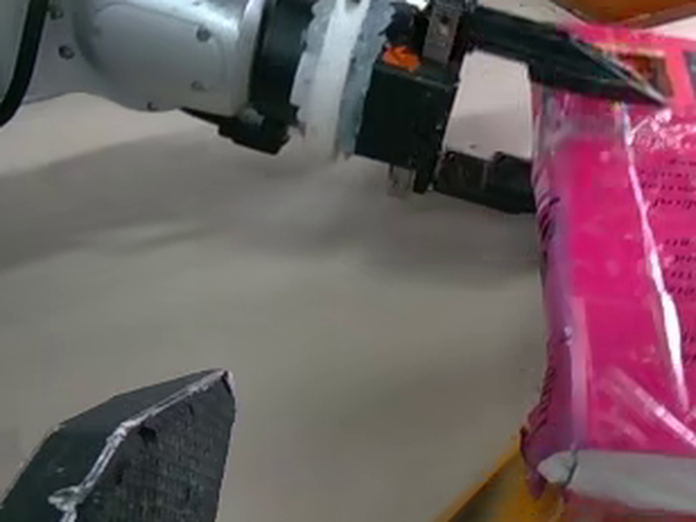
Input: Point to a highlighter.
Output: I'd need a view that shows the highlighter, and this one doesn't.
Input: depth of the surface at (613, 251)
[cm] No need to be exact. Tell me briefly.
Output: The scene depth at the surface at (613, 251) is 26 centimeters.
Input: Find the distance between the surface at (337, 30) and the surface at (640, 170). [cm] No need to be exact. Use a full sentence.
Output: Between the surface at (337, 30) and the surface at (640, 170), the distance is 11 centimeters.
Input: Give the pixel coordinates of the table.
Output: (306, 367)
